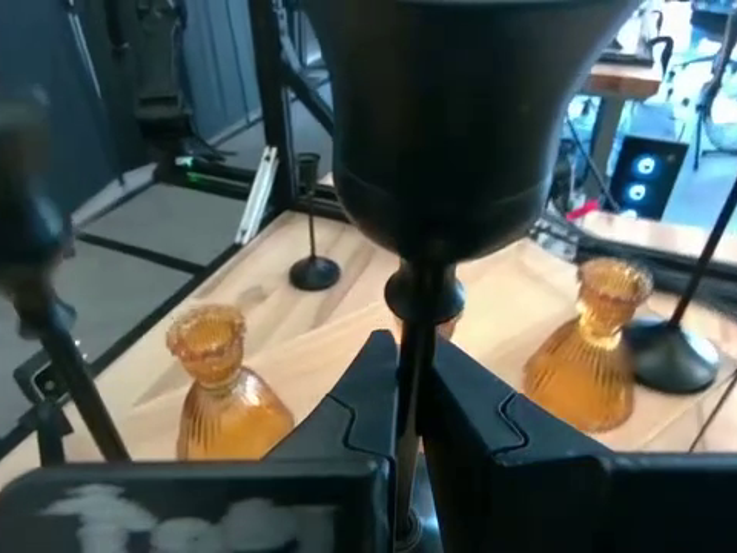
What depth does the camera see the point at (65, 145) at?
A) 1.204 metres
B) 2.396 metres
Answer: B
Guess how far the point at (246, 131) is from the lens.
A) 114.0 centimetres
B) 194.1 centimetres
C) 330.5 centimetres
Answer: C
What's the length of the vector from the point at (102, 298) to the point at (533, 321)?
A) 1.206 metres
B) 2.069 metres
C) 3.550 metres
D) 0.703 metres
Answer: B
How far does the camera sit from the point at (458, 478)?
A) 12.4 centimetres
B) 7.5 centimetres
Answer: B
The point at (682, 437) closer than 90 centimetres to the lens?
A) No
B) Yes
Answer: B
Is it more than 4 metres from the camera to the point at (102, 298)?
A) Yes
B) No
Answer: B
